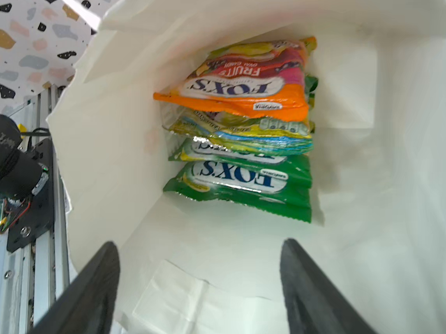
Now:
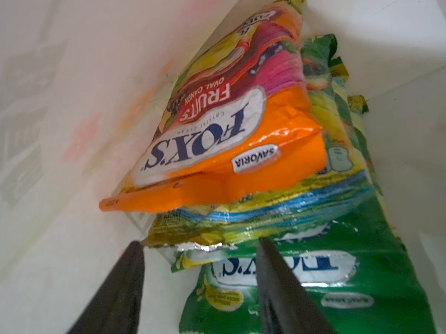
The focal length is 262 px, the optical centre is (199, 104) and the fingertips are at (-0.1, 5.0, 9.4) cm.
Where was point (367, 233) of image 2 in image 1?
[299, 170]
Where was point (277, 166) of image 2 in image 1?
[276, 115]
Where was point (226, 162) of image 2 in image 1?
[250, 103]
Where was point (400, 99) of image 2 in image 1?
[334, 134]
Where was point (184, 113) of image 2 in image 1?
[222, 71]
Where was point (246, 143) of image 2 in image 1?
[267, 98]
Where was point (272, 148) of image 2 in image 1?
[279, 106]
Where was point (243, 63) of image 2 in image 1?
[272, 62]
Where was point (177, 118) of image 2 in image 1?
[215, 72]
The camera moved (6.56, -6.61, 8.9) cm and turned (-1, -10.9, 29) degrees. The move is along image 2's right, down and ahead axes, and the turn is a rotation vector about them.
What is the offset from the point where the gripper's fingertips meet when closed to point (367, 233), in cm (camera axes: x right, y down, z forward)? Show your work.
Same point in image 1: (299, 170)
Lens distortion: small
Corrected for the turn = (299, 170) rotated by (1, 10.9, -29) degrees = (380, 96)
Parallax in y = 96 − 233 = -137 px
Pixels from centre = 96 − 104 = -8 px
Depth = (focal length × move down − pixels from centre × move ahead) ÷ parallax = (262 × (-6.61) − (-8) × 8.9) ÷ (-137) = (-1731.82 − (-71.2)) ÷ (-137) = -1660.62 ÷ (-137) = 12.1 cm
Right of the camera ≈ 7.8 cm
Down from the camera ≈ 5.6 cm
From the fingertips = (right, down, depth) − fingertips = (7.8, 5.6, 12.1) − (-0.1, 5.0, 9.4) = (7.9, 0.6, 2.7) cm
If I closed now, would that point be between the fingertips? no
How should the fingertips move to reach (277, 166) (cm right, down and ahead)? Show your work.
Same point in image 1: (276, 115)
Lens distortion: small
Corrected for the turn = (276, 115) rotated by (1, 10.9, -29) degrees = (326, 56)
Parallax in y = 56 − 166 = -110 px
Pixels from centre = 56 − 104 = -48 px
Depth = (focal length × move down − pixels from centre × move ahead) ÷ parallax = (262 × (-6.61) − (-48) × 8.9) ÷ (-110) = (-1731.82 − (-427.2)) ÷ (-110) = -1304.62 ÷ (-110) = 11.9 cm
Right of the camera ≈ 3.5 cm
Down from the camera ≈ 2.6 cm
From the fingertips = (right, down, depth) − fingertips = (3.5, 2.6, 11.9) − (-0.1, 5.0, 9.4) = (3.6, -2.4, 2.5) cm
If I closed now, would that point be between the fingertips? no
